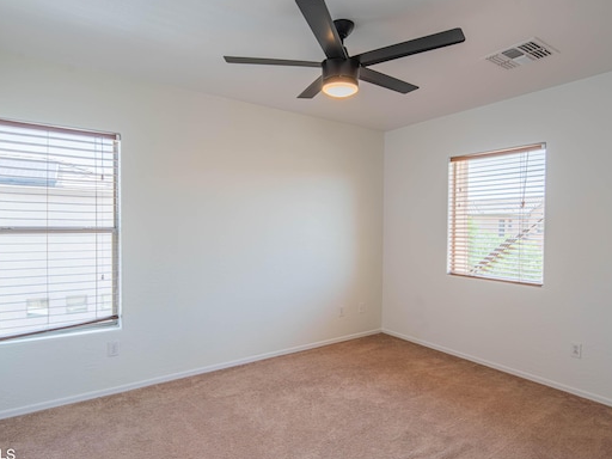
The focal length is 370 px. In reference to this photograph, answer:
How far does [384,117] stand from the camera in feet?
13.3

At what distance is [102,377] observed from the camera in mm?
2984

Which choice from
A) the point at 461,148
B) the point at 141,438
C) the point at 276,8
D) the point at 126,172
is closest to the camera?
the point at 276,8

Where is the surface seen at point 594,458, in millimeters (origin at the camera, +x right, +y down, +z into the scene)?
(1735, 1374, 2196)

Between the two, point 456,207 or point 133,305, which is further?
point 456,207

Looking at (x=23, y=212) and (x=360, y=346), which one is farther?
(x=360, y=346)

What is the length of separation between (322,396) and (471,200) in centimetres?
248

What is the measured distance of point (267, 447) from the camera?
231 cm

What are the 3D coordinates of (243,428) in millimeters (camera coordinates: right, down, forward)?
(-424, 1350, 2519)

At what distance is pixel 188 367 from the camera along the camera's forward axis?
338 centimetres

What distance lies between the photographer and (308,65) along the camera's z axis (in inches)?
82.8

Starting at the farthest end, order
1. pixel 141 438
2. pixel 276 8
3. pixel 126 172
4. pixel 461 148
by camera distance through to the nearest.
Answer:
pixel 461 148, pixel 126 172, pixel 141 438, pixel 276 8

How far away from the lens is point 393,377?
3.37 meters

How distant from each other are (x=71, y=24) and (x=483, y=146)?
3.55 metres

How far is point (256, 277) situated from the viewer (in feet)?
12.3

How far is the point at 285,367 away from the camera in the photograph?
358 centimetres

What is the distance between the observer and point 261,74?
291 centimetres

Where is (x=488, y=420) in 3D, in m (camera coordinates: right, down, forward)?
(1.30, 1.36, 2.62)

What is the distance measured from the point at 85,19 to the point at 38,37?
0.48m

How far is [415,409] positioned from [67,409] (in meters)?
2.59

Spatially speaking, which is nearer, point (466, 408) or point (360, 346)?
point (466, 408)

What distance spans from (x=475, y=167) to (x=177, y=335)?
11.1ft

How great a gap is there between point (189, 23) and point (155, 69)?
86 centimetres
